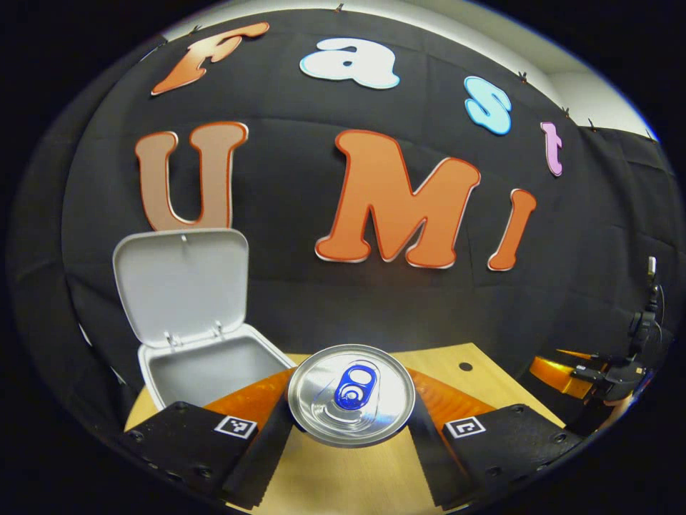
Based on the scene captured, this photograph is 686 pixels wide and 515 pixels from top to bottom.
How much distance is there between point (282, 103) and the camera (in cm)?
28.7

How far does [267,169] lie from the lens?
32.7 cm

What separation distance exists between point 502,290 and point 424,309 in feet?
0.880

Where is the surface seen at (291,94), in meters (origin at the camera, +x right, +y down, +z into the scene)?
(-0.089, -0.311, 0.282)

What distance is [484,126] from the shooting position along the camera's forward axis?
340 millimetres

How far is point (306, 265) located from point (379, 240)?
0.141 metres

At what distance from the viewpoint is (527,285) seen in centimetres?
55.0

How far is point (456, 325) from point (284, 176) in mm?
610

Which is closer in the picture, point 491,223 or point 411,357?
point 491,223

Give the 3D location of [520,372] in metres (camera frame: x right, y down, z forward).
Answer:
(0.932, 0.680, 0.776)

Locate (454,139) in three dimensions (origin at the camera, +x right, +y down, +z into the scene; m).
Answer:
(0.209, -0.256, 0.344)

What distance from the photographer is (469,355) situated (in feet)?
2.069

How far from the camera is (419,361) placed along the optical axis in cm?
58.8

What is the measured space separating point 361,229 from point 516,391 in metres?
0.748

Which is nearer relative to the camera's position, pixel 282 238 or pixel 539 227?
pixel 282 238

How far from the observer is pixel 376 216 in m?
0.386

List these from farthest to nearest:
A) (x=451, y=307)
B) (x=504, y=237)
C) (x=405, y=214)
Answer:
1. (x=451, y=307)
2. (x=504, y=237)
3. (x=405, y=214)

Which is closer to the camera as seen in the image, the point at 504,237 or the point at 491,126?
the point at 491,126

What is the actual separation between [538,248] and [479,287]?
25.2 centimetres

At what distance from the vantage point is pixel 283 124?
0.302m

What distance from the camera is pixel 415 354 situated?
1.982ft

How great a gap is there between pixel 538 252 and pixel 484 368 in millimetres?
459

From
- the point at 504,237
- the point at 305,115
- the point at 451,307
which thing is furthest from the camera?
the point at 451,307
